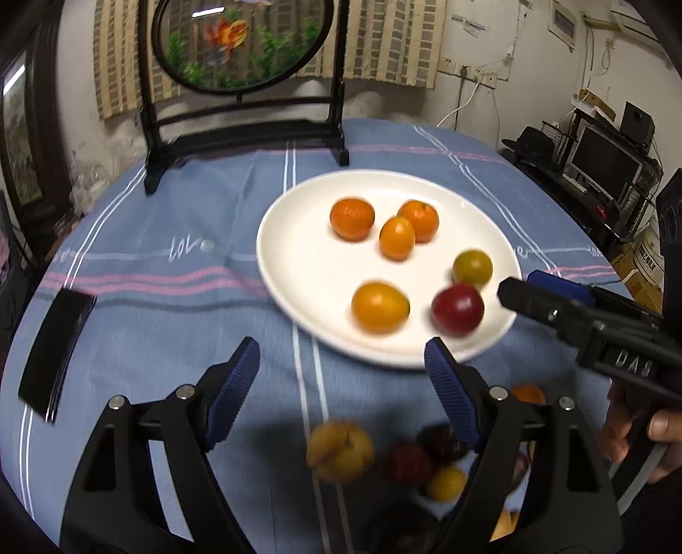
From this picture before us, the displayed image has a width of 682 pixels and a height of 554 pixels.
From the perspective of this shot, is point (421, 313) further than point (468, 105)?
No

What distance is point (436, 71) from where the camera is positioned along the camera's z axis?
28.87 inches

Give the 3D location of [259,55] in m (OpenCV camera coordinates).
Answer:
(-0.130, -0.347, 0.301)

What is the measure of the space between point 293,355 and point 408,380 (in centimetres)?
8.4

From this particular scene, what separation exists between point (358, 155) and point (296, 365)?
0.381 metres

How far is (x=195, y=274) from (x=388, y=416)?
7.99 inches

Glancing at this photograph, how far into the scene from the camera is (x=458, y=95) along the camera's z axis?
0.919 metres

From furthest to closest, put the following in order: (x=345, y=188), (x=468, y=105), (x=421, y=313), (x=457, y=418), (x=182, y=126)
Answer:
(x=468, y=105) > (x=182, y=126) > (x=345, y=188) > (x=421, y=313) > (x=457, y=418)

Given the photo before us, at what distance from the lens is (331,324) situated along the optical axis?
7.53 inches

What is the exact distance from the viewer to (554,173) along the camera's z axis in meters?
0.804

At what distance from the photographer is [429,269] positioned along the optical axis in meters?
0.246

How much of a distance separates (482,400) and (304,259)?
0.644 ft

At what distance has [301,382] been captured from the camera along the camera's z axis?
0.541ft

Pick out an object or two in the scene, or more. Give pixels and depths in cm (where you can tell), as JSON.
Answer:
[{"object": "white plate", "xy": [299, 273], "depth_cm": 22.6}, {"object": "monitor", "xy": [605, 162]}, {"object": "black stand", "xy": [243, 47]}]

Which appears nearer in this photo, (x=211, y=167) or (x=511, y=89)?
(x=211, y=167)

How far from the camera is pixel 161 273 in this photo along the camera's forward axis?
22.1 centimetres

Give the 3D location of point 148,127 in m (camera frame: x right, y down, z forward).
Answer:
(-0.328, -0.244, 0.306)

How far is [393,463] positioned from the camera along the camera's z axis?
0.384 ft
